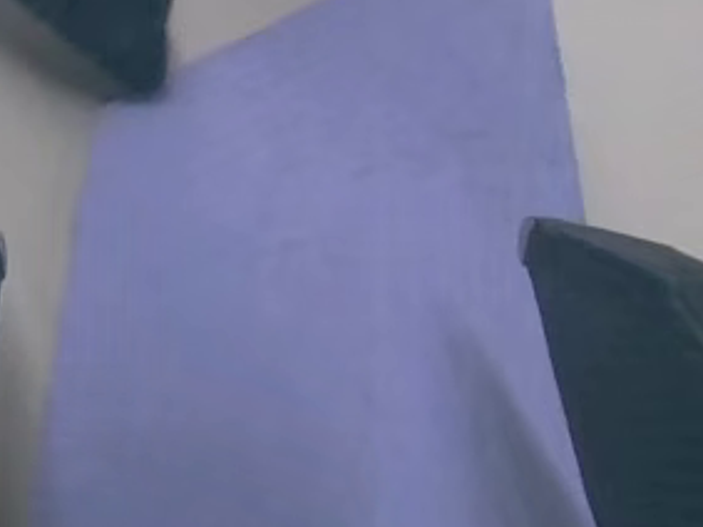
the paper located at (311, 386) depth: 11.2 cm
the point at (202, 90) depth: 13.4 cm
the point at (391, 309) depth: 11.9 cm
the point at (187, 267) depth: 12.0 cm
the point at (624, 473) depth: 8.8 cm
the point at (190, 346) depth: 11.4 cm
